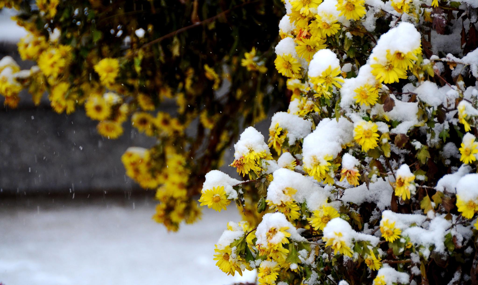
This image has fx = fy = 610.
How long is the yellow daisy-like bloom at (387,72) physically?
A) 30.5 cm
B) 9.1 cm
C) 5.0 cm
D) 16.7 cm
C) 5.0 cm

Depth reading at the yellow daisy-like bloom at (387,72)?
A) 609.5 cm
B) 80.1 cm
C) 157.5 cm
D) 309.9 cm
B) 80.1 cm

